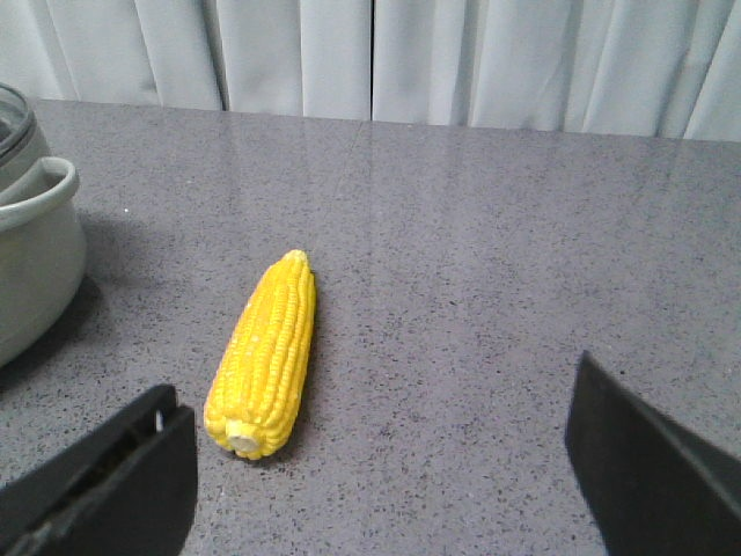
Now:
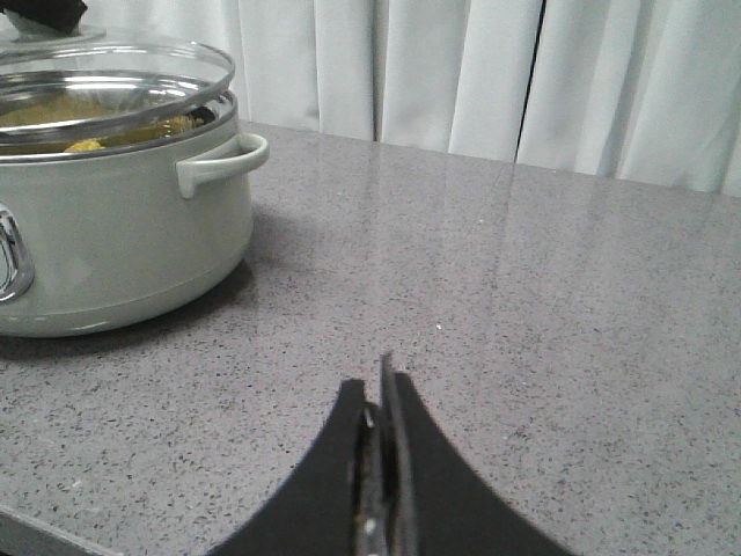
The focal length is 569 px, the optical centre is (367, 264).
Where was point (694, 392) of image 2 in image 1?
[539, 353]
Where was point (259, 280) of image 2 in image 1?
[105, 306]
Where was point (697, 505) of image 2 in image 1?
[544, 472]
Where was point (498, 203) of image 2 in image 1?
[356, 171]
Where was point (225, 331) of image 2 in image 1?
[70, 377]
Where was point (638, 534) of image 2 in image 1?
[493, 515]
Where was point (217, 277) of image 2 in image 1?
[50, 318]
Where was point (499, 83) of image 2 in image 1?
[342, 40]
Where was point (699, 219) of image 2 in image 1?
[543, 162]
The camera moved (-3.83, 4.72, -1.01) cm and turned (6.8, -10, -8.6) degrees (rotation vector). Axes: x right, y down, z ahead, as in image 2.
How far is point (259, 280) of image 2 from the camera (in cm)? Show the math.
Match in image 1: (105, 306)
Lens distortion: small
Corrected for the turn = (105, 306) rotated by (-6.8, 10, 8.6) degrees = (207, 339)
Disparity in y = 339 - 280 = 59 px
Pixels from centre = 339 - 264 = 75 px
Depth = (focal length · move down - pixels from centre · move ahead) / disparity = (569 · 4.72 - 75 · (-1.01)) / 59 = (2685.68 - (-75.75)) / 59 = 2761.43 / 59 = 46.8 cm
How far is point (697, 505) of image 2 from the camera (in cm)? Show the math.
Match in image 1: (544, 472)
Lens distortion: small
Corrected for the turn = (544, 472) rotated by (-6.8, 10, 8.6) degrees = (630, 607)
Disparity in y = 607 - 505 = 102 px
Pixels from centre = 607 - 264 = 343 px
Depth = (focal length · move down - pixels from centre · move ahead) / disparity = (569 · 4.72 - 343 · (-1.01)) / 102 = (2685.68 - (-346.43)) / 102 = 3032.11 / 102 = 29.7 cm
